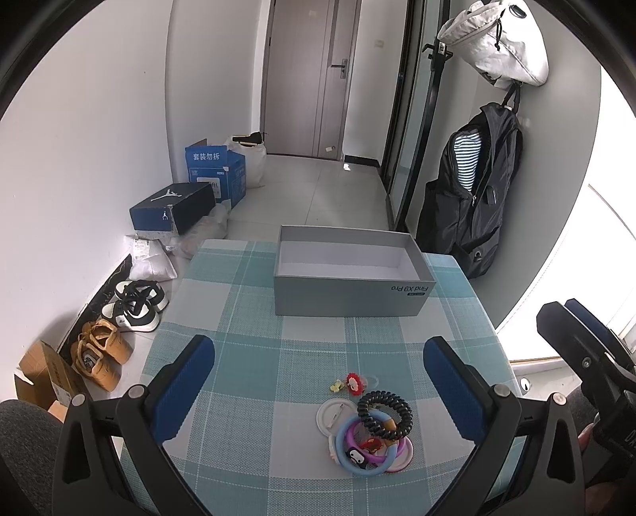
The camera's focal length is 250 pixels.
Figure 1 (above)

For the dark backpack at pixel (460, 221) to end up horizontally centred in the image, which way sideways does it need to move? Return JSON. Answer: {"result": "left"}
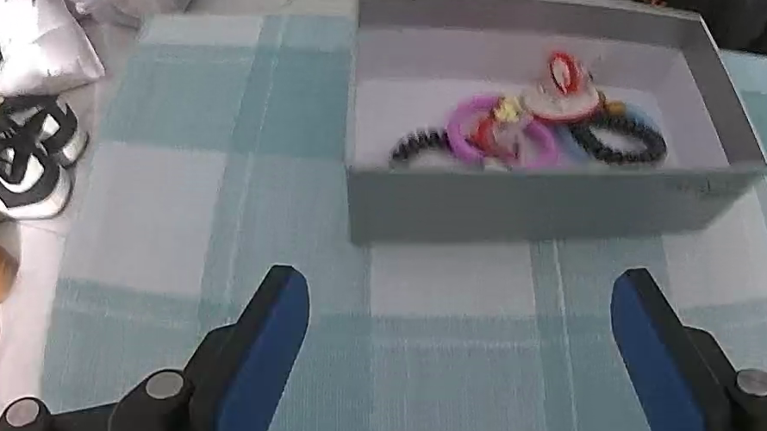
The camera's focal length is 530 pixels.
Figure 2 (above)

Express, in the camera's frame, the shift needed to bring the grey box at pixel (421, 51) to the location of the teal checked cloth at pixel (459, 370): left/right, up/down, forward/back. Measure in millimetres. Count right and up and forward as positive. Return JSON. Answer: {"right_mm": 19, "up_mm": -138, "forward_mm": -60}
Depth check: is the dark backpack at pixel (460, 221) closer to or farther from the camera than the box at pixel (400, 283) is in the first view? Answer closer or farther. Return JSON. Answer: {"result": "farther"}
